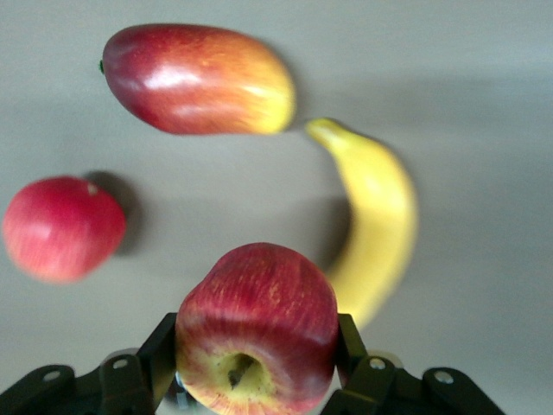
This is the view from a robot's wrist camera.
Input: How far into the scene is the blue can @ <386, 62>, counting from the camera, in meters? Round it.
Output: I don't see the blue can anywhere in the frame.
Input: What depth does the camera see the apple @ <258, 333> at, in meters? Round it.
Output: 0.12 meters.
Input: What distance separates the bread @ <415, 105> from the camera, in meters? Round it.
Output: The camera can't see the bread from here.
